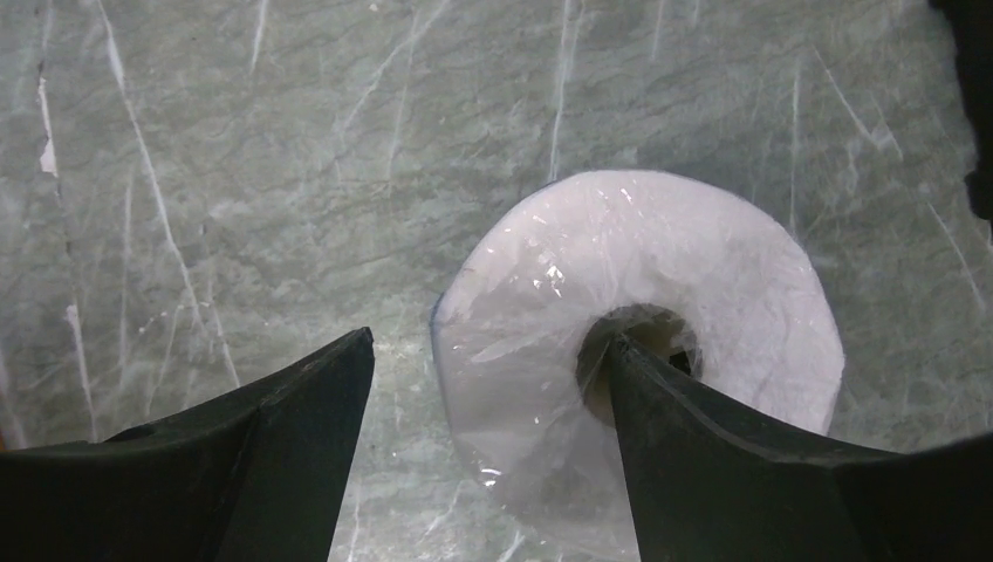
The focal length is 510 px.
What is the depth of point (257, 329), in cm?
24.1
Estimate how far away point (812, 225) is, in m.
0.239
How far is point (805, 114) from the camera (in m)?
0.240
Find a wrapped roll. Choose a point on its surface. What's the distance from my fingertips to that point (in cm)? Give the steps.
Where the fingertips would meet: at (486, 342), depth ≈ 14.9 cm
Wrapped roll: at (703, 281), depth ≈ 15.0 cm
Ahead = object depth - fingertip depth = 15.0 - 14.9 = 0.1 cm
Right of the fingertips ≈ 6.4 cm
Down from the fingertips ≈ -1.8 cm
Distance = sqrt(ahead^2 + right^2 + down^2) = sqrt(0.1^2 + 6.4^2 + (-1.8)^2) = 6.6 cm
